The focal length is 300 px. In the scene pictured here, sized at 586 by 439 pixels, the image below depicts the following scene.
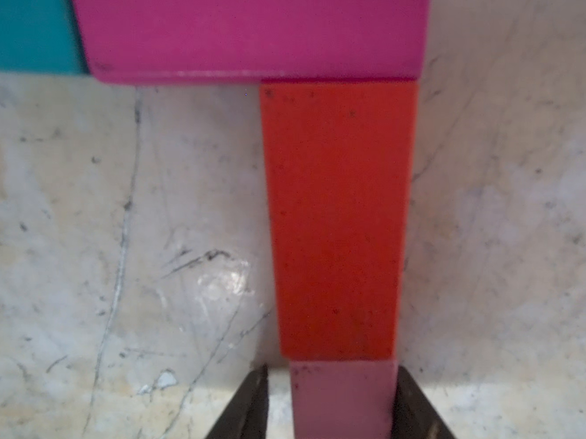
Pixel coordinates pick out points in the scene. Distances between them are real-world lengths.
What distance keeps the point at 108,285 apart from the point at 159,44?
6.6 cm

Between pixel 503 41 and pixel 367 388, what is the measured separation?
87 millimetres

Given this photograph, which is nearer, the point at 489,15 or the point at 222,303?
the point at 489,15

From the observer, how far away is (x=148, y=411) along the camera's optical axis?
108 millimetres

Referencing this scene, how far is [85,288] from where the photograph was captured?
94 mm

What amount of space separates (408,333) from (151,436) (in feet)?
0.323

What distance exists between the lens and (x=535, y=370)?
3.50 inches

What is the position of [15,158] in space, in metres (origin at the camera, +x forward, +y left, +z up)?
(0.083, 0.070, 0.014)

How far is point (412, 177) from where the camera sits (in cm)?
7.5

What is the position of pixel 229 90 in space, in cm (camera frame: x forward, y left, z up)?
(7.3, 1.5, 2.9)

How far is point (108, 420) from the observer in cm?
11.1

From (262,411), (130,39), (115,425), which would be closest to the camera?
(130,39)

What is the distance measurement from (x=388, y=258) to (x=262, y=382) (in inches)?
2.13

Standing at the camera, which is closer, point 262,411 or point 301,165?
point 301,165

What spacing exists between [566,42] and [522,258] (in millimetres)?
51

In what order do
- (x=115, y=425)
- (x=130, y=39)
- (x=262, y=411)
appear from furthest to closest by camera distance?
(x=115, y=425) > (x=262, y=411) > (x=130, y=39)

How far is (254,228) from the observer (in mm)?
83

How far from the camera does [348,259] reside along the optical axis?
67 mm

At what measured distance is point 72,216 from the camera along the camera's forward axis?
87mm

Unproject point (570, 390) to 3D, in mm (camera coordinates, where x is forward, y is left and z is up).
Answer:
(90, -94, -54)

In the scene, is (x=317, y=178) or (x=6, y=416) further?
(x=6, y=416)

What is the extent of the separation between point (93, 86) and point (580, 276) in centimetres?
13.7

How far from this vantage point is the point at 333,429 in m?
0.084
